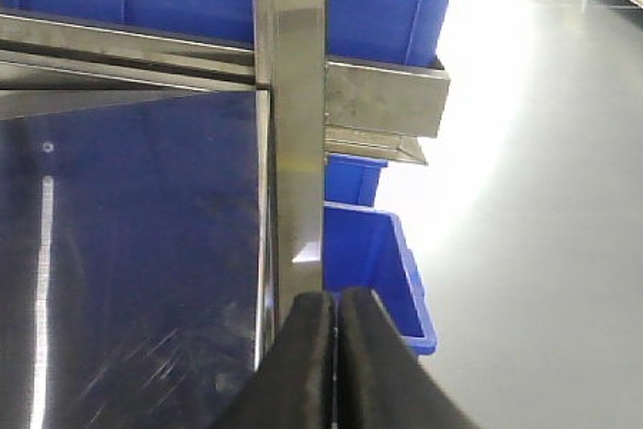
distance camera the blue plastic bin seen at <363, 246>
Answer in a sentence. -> It's about 121.3cm away.
